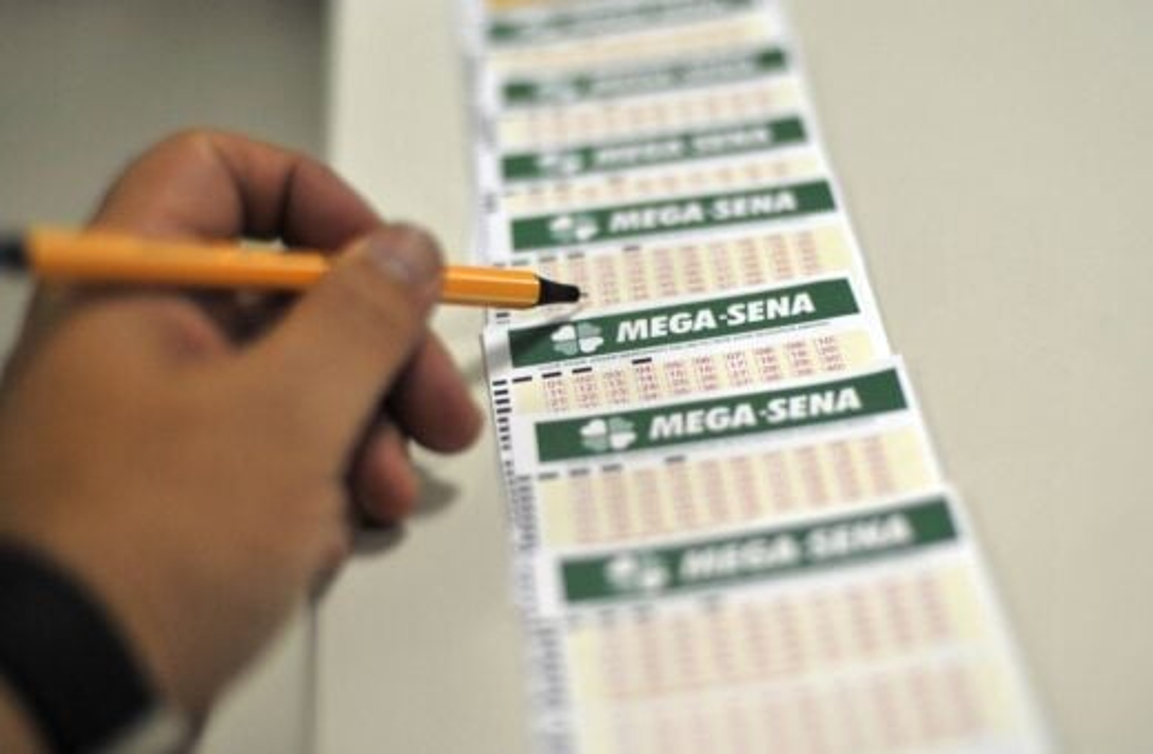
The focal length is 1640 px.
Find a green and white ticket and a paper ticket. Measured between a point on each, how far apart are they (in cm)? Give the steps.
Green and white ticket: pixel (710, 420), depth ≈ 32.4 cm
Paper ticket: pixel (721, 488), depth ≈ 31.4 cm
Difference across the image ≈ 1.3 cm
Depth difference = 32.4 - 31.4 = 1.0 cm
Distance = √(difference across the image² + depth difference²) = √(1.3² + 1.0²) = 1.6 cm
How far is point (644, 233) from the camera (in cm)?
35.9
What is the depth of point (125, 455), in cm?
27.1
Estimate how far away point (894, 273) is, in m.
0.346
